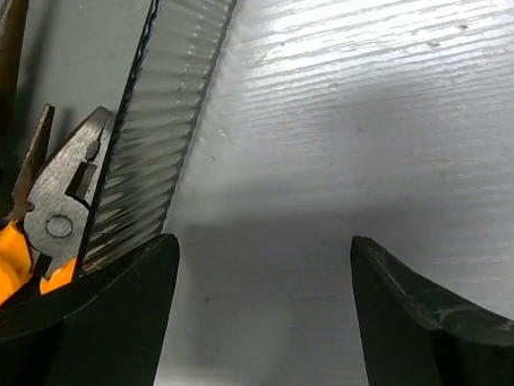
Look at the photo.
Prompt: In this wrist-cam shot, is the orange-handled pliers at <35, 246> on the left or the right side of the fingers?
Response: Left, judging by the image.

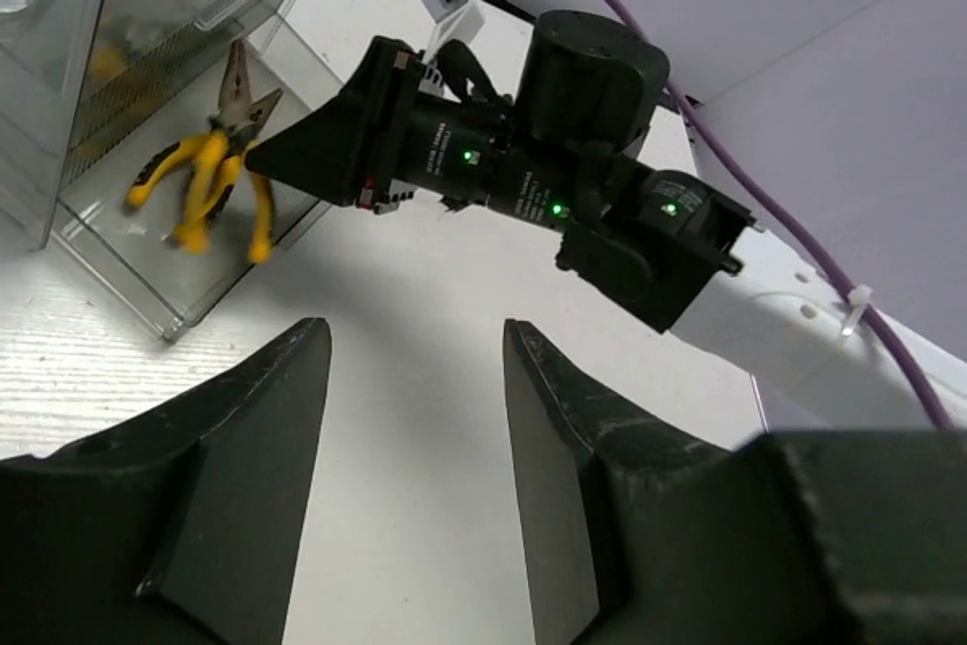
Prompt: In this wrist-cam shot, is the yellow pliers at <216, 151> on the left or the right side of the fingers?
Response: Left, judging by the image.

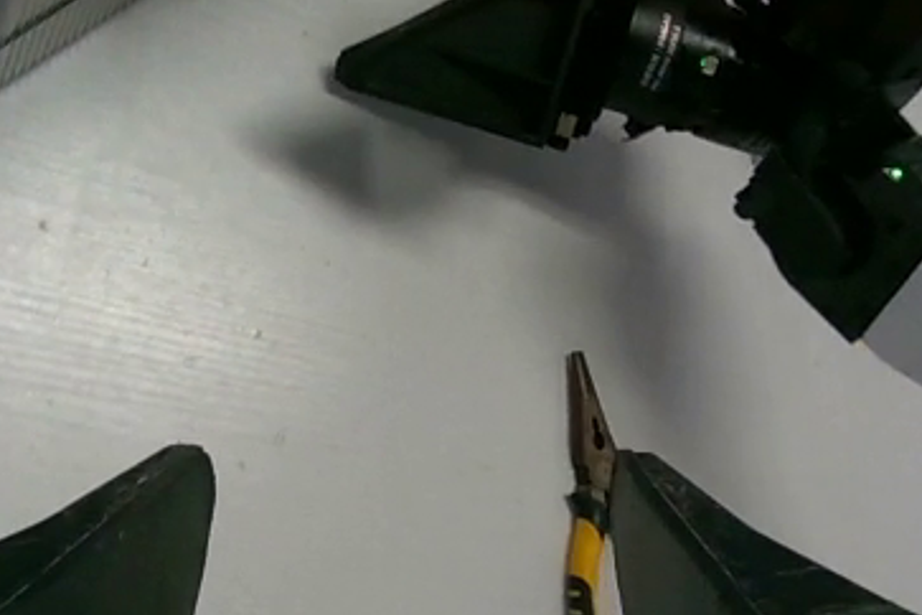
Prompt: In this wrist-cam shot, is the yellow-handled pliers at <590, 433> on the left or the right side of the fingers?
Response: Right, judging by the image.

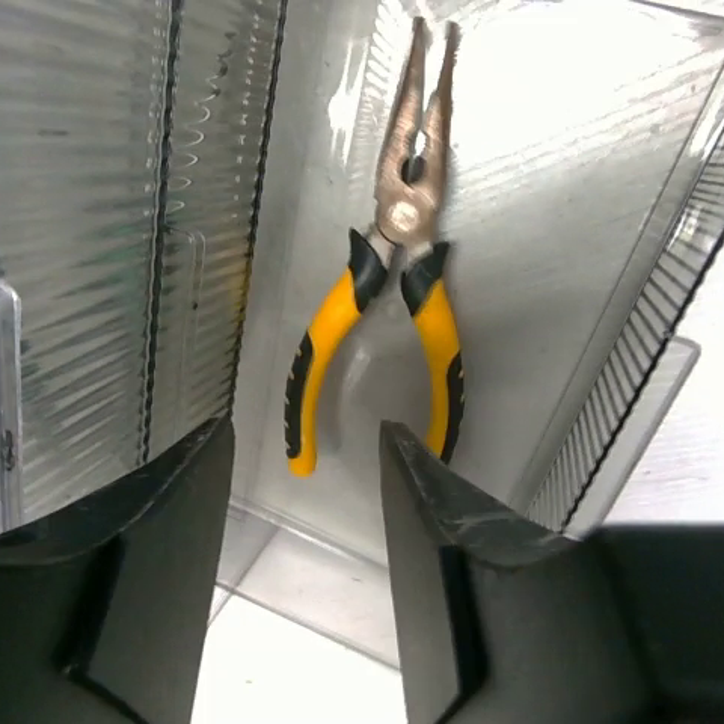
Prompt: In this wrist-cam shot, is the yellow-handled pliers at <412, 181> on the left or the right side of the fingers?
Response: Right, judging by the image.

